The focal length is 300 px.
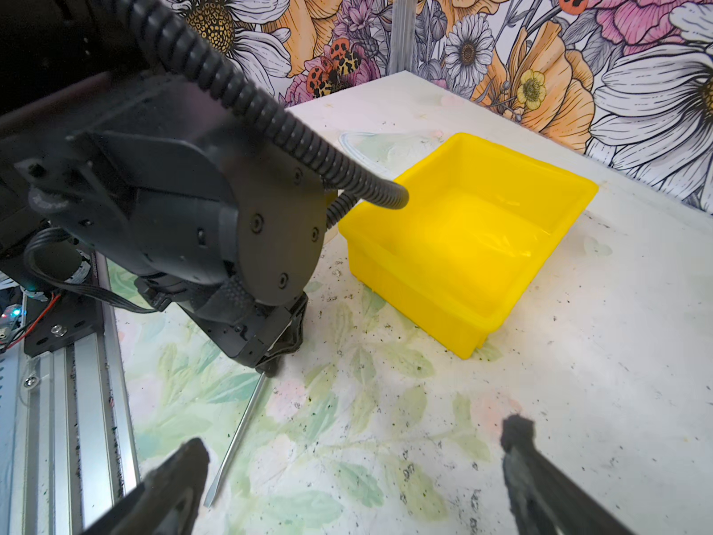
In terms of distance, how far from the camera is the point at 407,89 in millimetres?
700

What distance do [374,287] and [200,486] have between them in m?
0.263

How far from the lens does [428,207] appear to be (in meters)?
0.420

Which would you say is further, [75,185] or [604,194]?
[604,194]

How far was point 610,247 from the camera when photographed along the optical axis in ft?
1.237

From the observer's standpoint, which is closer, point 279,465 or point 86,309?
point 279,465

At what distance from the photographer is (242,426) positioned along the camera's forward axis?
257mm

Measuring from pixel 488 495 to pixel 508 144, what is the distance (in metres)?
0.508

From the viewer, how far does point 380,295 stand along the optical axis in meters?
0.340

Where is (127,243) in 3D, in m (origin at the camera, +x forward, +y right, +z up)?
(0.110, -0.085, 0.008)

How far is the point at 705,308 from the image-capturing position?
32.0 cm

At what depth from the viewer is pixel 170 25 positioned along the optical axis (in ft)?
0.249

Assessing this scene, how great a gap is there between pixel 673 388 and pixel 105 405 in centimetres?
52.8

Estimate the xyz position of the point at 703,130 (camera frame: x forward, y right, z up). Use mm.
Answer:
(411, 466, 171)

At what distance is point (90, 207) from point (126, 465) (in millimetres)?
244

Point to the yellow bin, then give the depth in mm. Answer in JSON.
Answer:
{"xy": [468, 232], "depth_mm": 396}

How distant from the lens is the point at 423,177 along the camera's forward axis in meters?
0.377

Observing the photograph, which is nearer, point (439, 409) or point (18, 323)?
point (439, 409)
